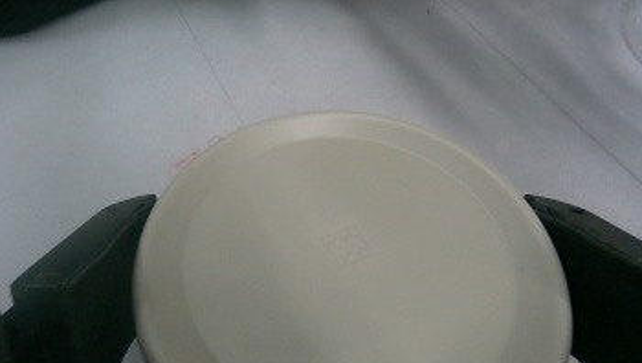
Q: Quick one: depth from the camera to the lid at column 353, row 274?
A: 71 millimeters
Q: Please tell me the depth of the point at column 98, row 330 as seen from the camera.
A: 64 millimeters
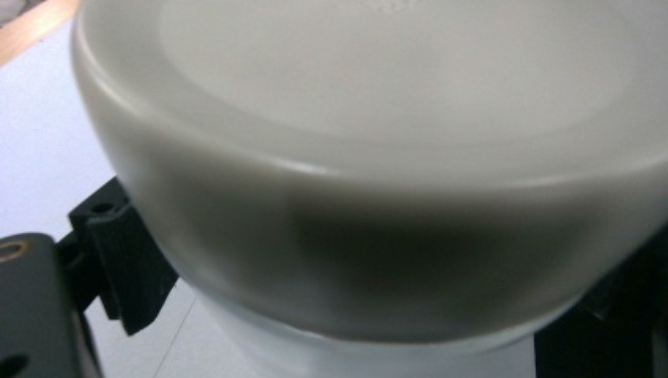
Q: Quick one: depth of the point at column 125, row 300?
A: 77 millimeters
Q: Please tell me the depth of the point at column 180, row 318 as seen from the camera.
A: 201 millimeters
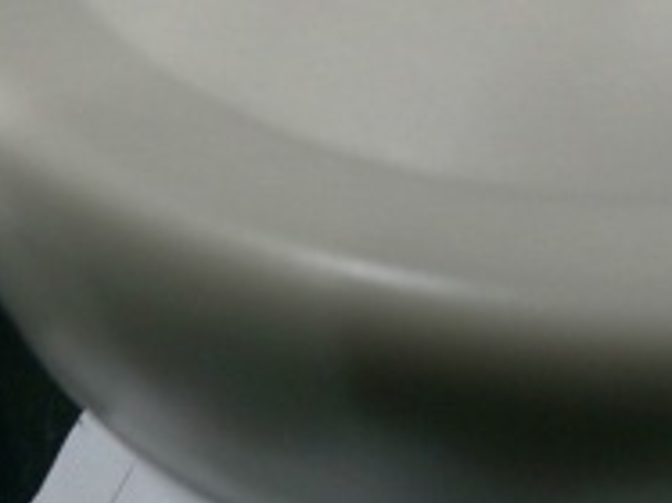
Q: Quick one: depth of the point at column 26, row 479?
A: 89 millimeters
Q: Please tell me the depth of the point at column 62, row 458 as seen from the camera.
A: 209 millimeters
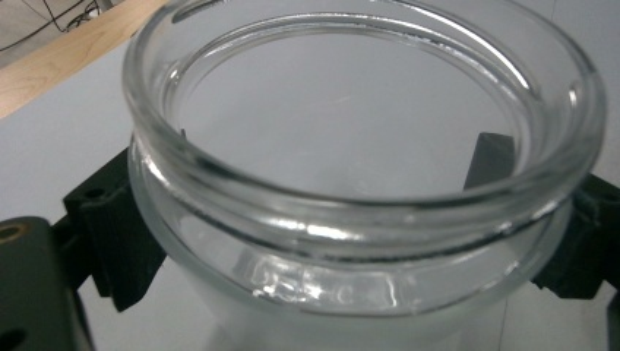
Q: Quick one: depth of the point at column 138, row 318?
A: 130 millimeters
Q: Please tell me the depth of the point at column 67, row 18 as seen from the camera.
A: 1452 millimeters
